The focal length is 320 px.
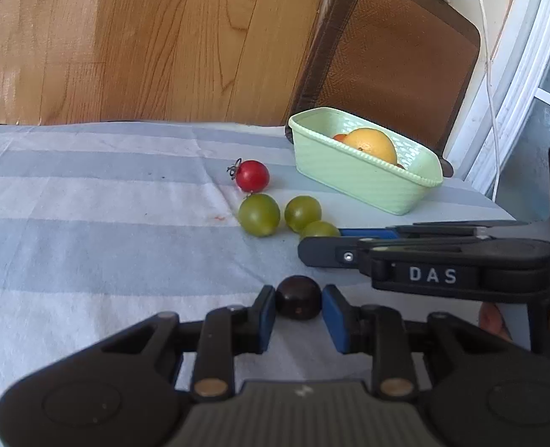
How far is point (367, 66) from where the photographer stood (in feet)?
1.390

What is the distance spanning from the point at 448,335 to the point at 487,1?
2.295 ft

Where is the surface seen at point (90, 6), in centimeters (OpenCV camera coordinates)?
(-22.9, -25.5, 26.0)

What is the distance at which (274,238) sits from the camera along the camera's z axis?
221 millimetres

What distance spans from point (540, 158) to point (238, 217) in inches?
24.13

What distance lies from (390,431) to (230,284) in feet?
0.452

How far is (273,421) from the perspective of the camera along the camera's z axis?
4.9 centimetres

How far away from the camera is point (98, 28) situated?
282 millimetres

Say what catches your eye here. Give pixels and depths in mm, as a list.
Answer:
- dark purple tomato [298, 298]: 146 mm
- striped cloth [85, 225]: 179 mm

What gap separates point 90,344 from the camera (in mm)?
118

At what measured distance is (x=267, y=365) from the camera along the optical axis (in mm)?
137

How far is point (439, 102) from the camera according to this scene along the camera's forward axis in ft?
1.703

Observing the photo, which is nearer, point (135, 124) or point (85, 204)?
point (85, 204)

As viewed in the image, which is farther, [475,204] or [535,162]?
[535,162]

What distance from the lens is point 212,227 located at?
0.214 metres

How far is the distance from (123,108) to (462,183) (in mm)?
576

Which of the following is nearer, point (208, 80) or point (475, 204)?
point (208, 80)

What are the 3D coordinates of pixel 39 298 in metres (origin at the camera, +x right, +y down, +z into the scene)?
(-0.122, 0.038, 0.125)
